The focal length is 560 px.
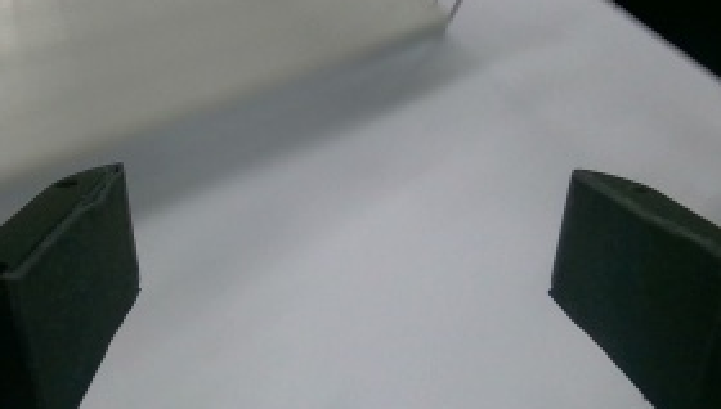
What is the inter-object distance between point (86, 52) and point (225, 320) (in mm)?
172

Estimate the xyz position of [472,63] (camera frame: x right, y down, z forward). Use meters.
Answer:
(0.084, -0.108, 0.436)

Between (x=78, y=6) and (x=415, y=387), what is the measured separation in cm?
28.3

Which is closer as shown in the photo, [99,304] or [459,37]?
[99,304]

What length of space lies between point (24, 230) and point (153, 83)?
0.799ft

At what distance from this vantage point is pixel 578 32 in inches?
20.72

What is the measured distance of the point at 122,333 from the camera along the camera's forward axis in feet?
0.729

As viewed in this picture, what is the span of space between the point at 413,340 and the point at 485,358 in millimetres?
38

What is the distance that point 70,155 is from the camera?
256 mm

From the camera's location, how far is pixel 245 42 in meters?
0.347

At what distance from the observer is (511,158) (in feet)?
1.253

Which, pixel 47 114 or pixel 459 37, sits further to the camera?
pixel 459 37

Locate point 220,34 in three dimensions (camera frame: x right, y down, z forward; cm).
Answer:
(-8.8, -10.6, 34.3)

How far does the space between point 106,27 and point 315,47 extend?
13.0cm

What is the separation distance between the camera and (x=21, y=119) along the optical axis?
0.836 feet

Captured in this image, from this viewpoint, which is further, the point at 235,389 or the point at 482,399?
the point at 482,399

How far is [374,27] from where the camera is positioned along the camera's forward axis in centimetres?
40.5

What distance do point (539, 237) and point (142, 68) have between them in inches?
9.87

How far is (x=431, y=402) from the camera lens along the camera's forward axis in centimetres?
25.4

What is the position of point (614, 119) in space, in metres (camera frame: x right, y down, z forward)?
(0.196, -0.066, 0.454)

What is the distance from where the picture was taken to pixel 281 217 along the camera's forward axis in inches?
11.33

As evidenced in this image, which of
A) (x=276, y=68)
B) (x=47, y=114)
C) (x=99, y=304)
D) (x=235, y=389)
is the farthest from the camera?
(x=276, y=68)

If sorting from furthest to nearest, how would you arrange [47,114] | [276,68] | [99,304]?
[276,68] → [47,114] → [99,304]
